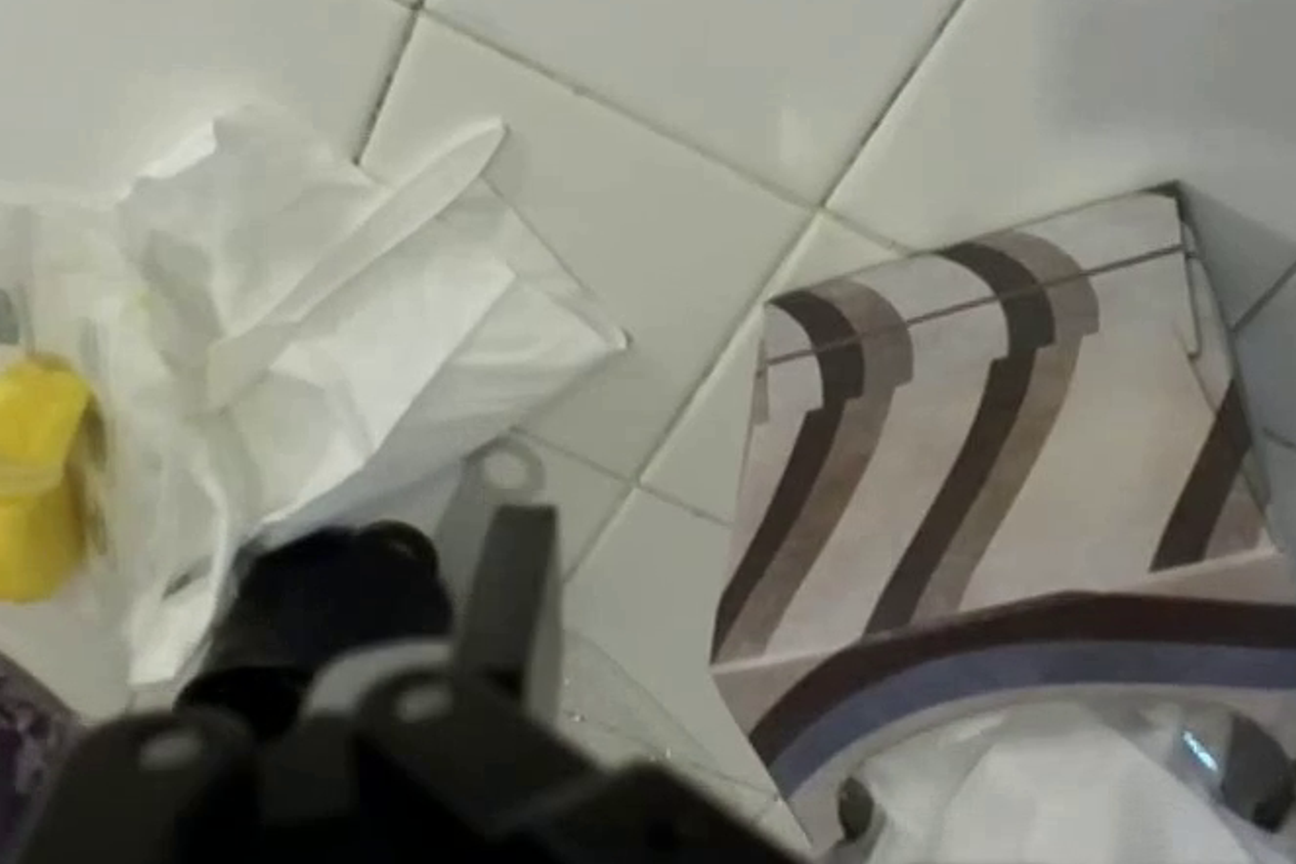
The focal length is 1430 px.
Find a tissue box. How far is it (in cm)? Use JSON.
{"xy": [1007, 548], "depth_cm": 27.5}
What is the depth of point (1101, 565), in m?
0.263
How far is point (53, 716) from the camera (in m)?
0.536
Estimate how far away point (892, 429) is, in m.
0.315
